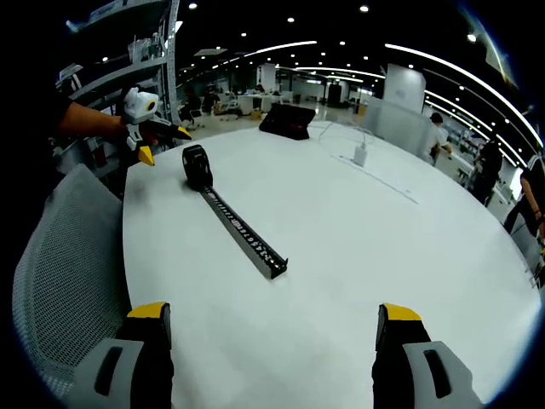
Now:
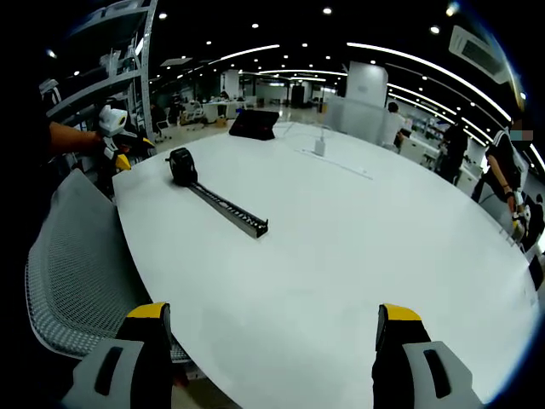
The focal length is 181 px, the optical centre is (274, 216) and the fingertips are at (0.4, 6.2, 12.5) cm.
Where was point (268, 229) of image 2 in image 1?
[286, 268]
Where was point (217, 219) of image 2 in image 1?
[226, 237]
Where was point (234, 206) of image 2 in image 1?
[249, 229]
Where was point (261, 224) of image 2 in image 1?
[278, 262]
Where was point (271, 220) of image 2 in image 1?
[291, 256]
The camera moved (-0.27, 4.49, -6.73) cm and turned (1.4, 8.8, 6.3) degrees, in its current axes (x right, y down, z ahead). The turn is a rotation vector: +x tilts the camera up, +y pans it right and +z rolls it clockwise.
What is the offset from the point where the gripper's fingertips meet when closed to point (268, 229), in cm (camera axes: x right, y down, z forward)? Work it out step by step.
Same point in image 1: (286, 268)
Lens distortion: small
Corrected for the turn = (286, 268) rotated by (-1.4, -8.8, -6.3) degrees = (264, 273)
Shift in y = 273 − 229 = 44 px
Pixels from centre = 273 − 216 = 57 px
Depth = (focal length × move down − pixels from centre × move ahead) ÷ shift = (181 × 4.49 − 57 × (-6.73)) ÷ 44 = (812.69 − (-383.61)) ÷ 44 = 1196.3 ÷ 44 = 27.2 cm
Right of the camera = (x − centre x) × depth ÷ focal length = (268 − 274) × 27.2 ÷ 181 = -0.9 cm
Down from the camera = (y − centre y) × depth ÷ focal length = (229 − 216) × 27.2 ÷ 181 = 2.0 cm
From the fingertips = (right, down, depth) − fingertips = (-0.9, 2.0, 27.2) − (0.4, 6.2, 12.5) = (-1.3, -4.2, 14.7) cm
Between the fingers? no
